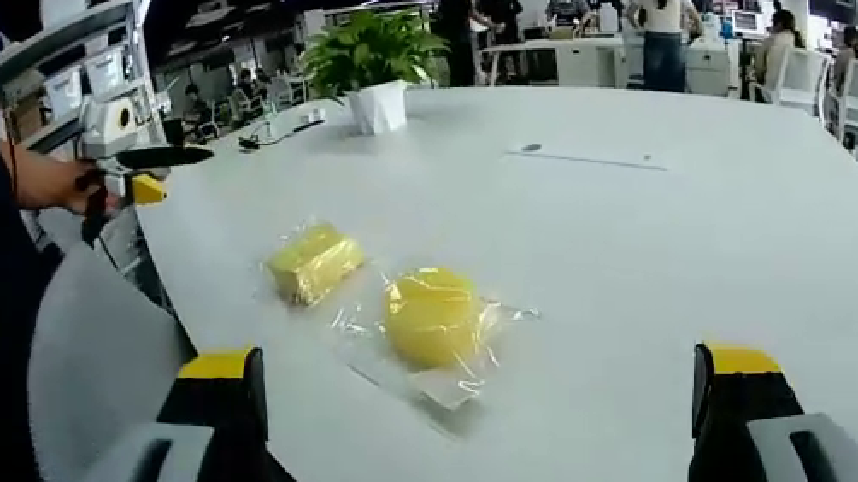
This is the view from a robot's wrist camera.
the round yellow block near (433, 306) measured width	7.3 cm
